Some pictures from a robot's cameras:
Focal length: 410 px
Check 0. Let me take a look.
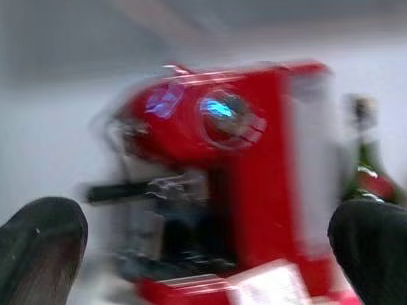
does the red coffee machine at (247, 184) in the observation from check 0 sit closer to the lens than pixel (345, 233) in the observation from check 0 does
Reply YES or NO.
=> NO
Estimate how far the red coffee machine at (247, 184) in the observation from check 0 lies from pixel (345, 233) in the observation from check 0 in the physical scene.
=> About 14.1 inches
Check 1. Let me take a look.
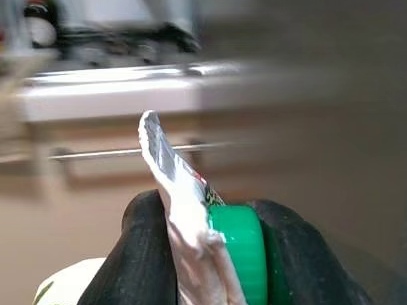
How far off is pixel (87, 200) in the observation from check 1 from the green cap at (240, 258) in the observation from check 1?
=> About 21.4 inches
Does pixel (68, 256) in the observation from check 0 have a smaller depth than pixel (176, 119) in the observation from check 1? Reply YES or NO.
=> YES
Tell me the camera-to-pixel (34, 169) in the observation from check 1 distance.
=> About 21.7 inches
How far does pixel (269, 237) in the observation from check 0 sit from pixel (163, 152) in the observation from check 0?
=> About 6.0 inches
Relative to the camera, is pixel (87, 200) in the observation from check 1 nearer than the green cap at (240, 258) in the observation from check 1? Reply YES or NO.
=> NO
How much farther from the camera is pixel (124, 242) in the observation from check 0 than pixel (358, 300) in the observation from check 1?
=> 16.6 inches
